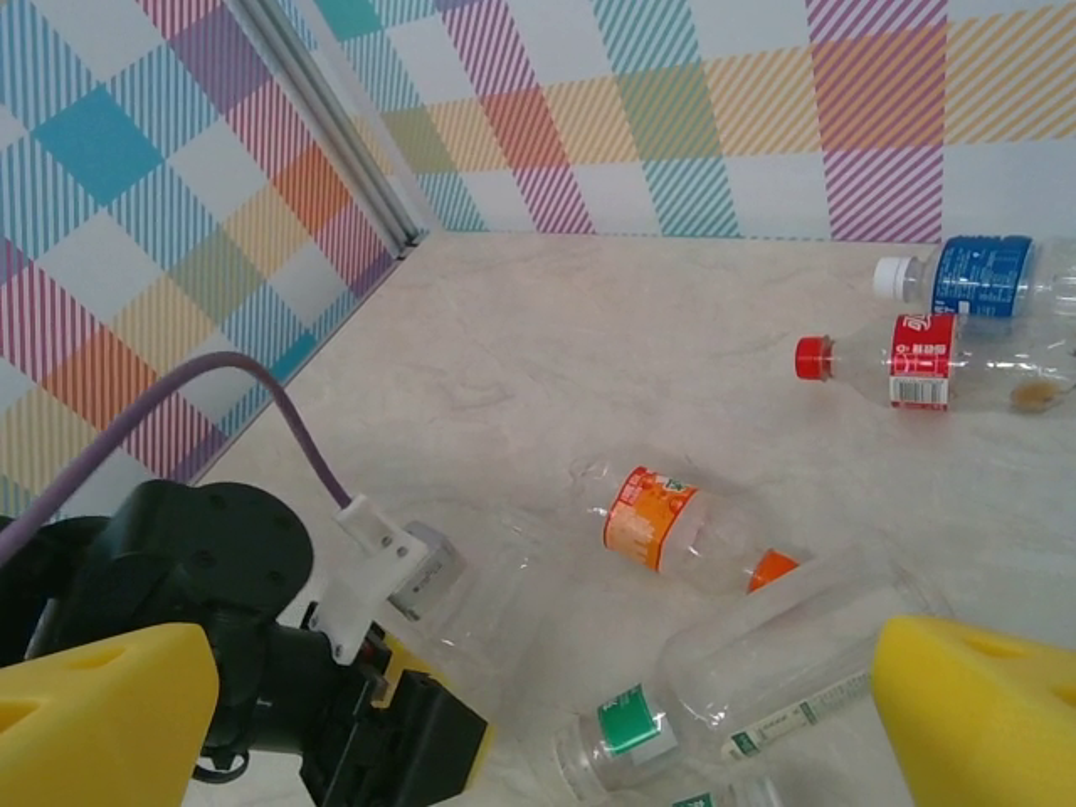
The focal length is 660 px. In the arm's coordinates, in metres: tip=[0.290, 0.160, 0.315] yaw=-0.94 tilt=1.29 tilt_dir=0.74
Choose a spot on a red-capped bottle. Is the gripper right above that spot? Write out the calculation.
Red-capped bottle: pixel (891, 357)
Spot straight below the gripper: below the image
Error right in the image ≈ 0.144 m
Error up in the image ≈ 0.273 m
Image right, in the arm's axes = (cos(yaw), sin(yaw)) = (cos(-0.94), sin(-0.94)) = (0.590, -0.808)
Image up, in the arm's axes = (-sin(yaw), cos(yaw)) = (0.808, 0.590)
Move = error right × image right + error up × image up = 0.144 × (0.590, -0.808) + 0.273 × (0.808, 0.590) = (0.306, 0.045) m
Goal = tip + move = (0.290, 0.160) + (0.306, 0.045) = (0.596, 0.205) m
Distance to move = √(0.306² + 0.045²) = 0.309 m
Lined up (within 0.02 m)? 0.309 ≥ 0.02, so no
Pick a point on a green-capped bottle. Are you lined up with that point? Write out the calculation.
Green-capped bottle: pixel (740, 673)
Spot straight below the gripper: below the image
Error right in the image ≈ 0.009 m
Error up in the image ≈ 0.109 m
Image right, in the arm's axes = (cos(yaw), sin(yaw)) = (cos(-0.94), sin(-0.94)) = (0.590, -0.808)
Image up, in the arm's axes = (-sin(yaw), cos(yaw)) = (0.808, 0.590)
Move = error right × image right + error up × image up = 0.009 × (0.590, -0.808) + 0.109 × (0.808, 0.590) = (0.093, 0.057) m
Goal = tip + move = (0.290, 0.160) + (0.093, 0.057) = (0.383, 0.217) m
Distance to move = √(0.093² + 0.057²) = 0.109 m
Lined up (within 0.02 m)? 0.109 ≥ 0.02, so no
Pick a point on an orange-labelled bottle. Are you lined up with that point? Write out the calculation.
Orange-labelled bottle: pixel (656, 518)
Spot straight below the gripper: below the image
Error right in the image ≈ -0.018 m
Error up in the image ≈ 0.200 m
Image right, in the arm's axes = (cos(yaw), sin(yaw)) = (cos(-0.94), sin(-0.94)) = (0.590, -0.808)
Image up, in the arm's axes = (-sin(yaw), cos(yaw)) = (0.808, 0.590)
Move = error right × image right + error up × image up = -0.018 × (0.590, -0.808) + 0.200 × (0.808, 0.590) = (0.151, 0.133) m
Goal = tip + move = (0.290, 0.160) + (0.151, 0.133) = (0.441, 0.293) m
Distance to move = √(0.151² + 0.133²) = 0.201 m
Lined up (within 0.02 m)? 0.201 ≥ 0.02, so no
